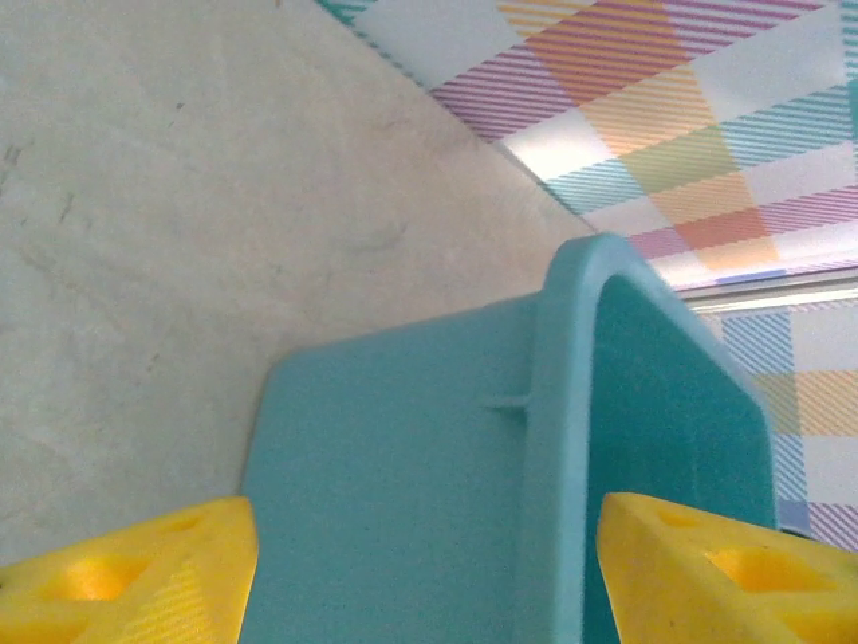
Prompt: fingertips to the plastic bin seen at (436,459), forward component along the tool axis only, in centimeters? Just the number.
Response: 7.2

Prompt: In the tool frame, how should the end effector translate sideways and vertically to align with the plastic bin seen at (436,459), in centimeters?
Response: 0.4 to the right, 4.7 down

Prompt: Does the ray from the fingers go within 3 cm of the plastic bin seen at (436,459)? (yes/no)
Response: no

